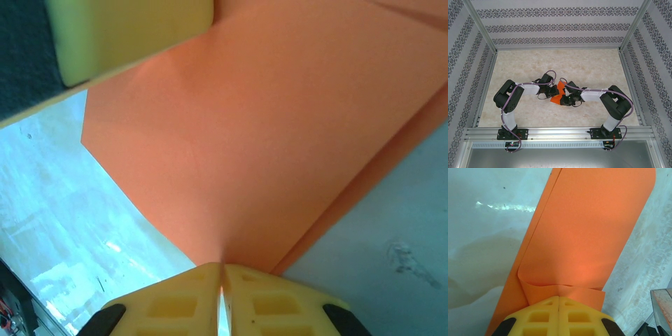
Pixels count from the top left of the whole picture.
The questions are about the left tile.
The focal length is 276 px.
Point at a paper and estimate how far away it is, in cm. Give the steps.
Pixel: (266, 126)
Opposite edges: (214, 19), (370, 189)
Size in pixels = sqrt((370 - 214)^2 + (189 - 19)^2) = 231 px
True size: about 5.3 cm
Distance from the camera = focal length * true size / size in pixels = 276 * 5.3 / 231 = 6.3 cm
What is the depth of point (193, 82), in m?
0.07
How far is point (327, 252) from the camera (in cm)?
6.7
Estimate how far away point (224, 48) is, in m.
0.07
